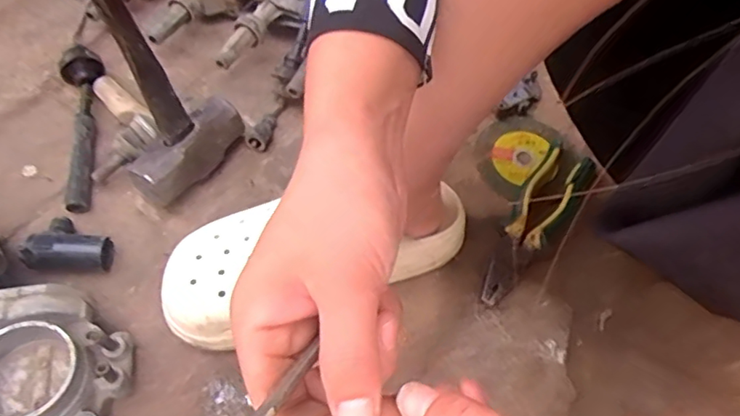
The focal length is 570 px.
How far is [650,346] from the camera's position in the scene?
0.470 meters

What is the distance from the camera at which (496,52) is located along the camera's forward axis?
30.4 cm

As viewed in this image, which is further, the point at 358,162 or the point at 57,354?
the point at 57,354

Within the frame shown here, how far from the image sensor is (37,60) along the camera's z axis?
0.573 m

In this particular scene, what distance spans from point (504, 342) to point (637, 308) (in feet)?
0.415

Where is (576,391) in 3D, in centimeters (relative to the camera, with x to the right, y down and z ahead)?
(16.6, 14.8, 45.5)

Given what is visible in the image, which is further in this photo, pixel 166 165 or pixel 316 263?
pixel 166 165

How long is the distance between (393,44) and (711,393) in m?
0.399

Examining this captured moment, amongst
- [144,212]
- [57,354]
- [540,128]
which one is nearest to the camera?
[57,354]

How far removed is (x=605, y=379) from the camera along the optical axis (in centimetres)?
45.9

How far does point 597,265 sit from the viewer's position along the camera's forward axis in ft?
1.725

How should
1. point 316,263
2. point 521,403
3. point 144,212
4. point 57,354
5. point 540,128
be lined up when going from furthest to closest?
point 540,128 → point 144,212 → point 521,403 → point 57,354 → point 316,263

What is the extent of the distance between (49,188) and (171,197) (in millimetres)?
117

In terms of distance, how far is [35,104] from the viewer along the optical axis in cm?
54.1

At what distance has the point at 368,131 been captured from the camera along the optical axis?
0.787ft

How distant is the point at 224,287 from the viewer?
409 mm

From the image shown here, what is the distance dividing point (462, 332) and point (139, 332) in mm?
258

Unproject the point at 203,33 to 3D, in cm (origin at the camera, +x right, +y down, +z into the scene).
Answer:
(-17.7, -18.5, 60.1)

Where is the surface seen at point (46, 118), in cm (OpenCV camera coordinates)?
(-30.8, -8.5, 53.9)

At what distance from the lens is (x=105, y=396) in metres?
0.394

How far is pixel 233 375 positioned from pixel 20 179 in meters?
0.266

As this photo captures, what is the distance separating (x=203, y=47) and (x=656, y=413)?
0.547 meters

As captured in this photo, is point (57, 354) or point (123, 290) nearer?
point (57, 354)
